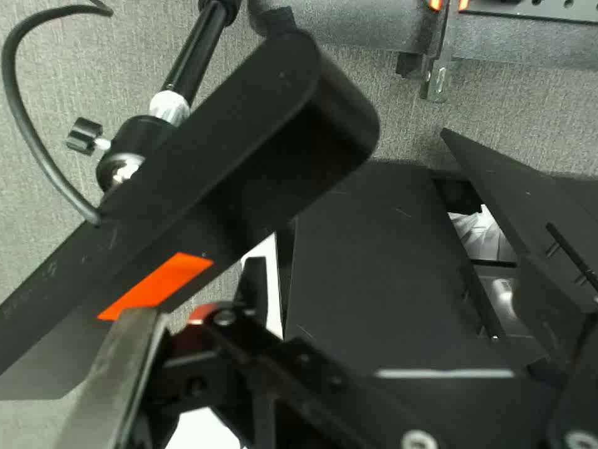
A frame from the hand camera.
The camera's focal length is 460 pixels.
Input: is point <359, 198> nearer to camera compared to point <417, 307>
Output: No.
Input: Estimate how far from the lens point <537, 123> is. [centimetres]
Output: Around 121.6 cm.
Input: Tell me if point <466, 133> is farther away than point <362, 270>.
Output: Yes.
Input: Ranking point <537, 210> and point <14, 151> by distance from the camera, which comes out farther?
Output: Point <14, 151> is farther.
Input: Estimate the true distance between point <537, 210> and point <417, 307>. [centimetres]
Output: Best guess: 48.6 cm.
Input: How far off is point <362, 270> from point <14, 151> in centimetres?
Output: roughly 115.7 cm
